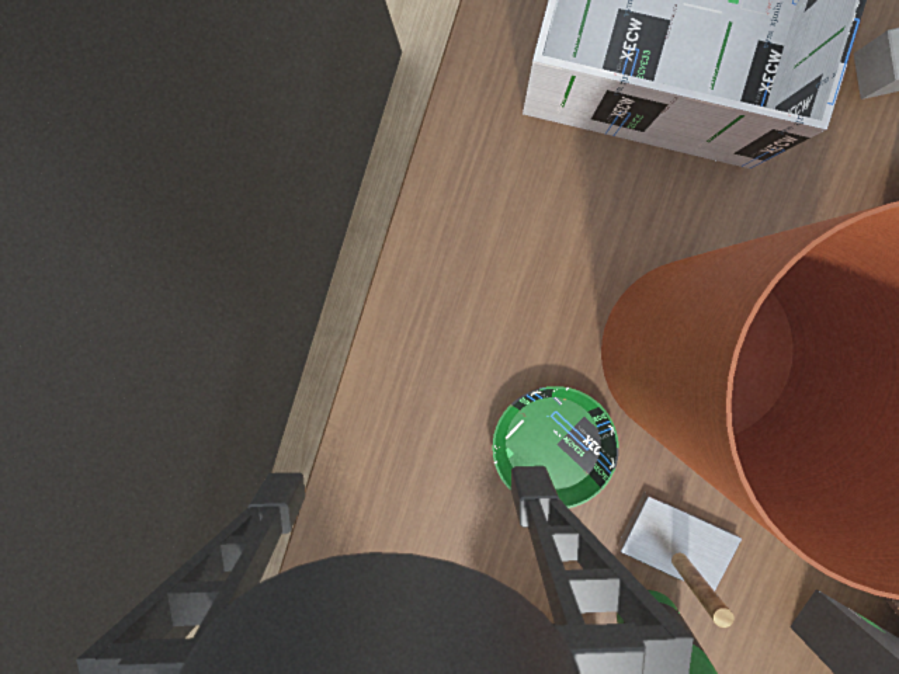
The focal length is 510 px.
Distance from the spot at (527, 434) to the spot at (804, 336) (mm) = 190
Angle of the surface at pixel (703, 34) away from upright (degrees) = 90
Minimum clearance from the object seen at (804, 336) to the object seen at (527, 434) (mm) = 11
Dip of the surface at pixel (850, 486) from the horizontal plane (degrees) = 90
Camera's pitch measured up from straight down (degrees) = 5
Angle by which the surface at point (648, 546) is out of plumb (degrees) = 90
